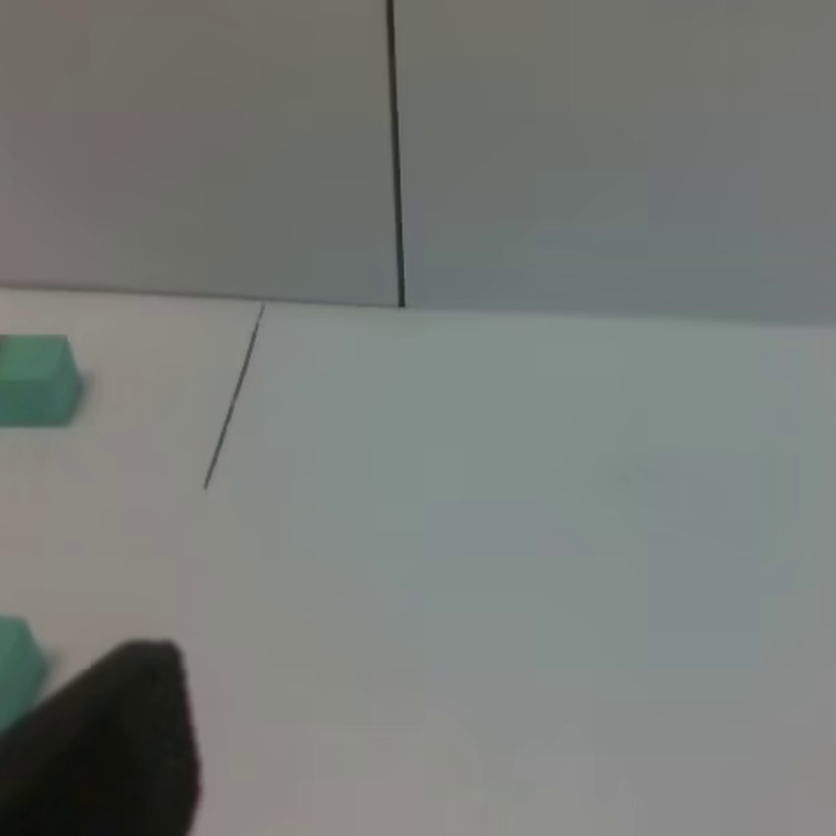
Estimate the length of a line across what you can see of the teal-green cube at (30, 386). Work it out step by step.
Physical size ≈ 5.4 cm
Edge pixels: (30, 337), (30, 425)
Size in the image = 425 - 337 = 88 px
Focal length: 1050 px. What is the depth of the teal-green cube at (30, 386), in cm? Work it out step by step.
Depth = focal length · physical size / size in the image = 1050 · 5.4 / 88 = 64.4 cm
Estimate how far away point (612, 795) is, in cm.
47.1
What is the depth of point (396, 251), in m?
0.719
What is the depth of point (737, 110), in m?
0.645
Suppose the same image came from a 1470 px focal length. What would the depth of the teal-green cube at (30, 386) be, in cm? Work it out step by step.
Depth = focal length · physical size / size in the image = 1470 · 5.4 / 88 = 90.2 cm
